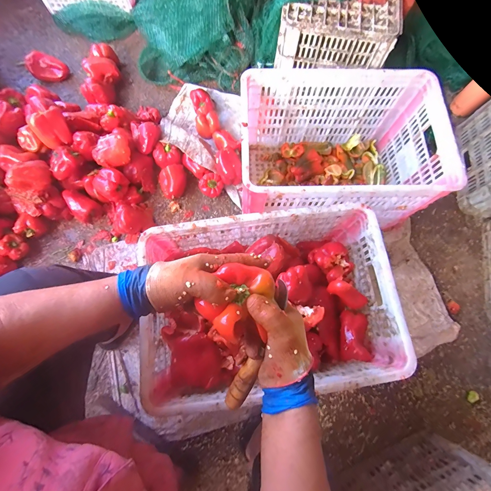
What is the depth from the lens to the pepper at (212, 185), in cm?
85.9
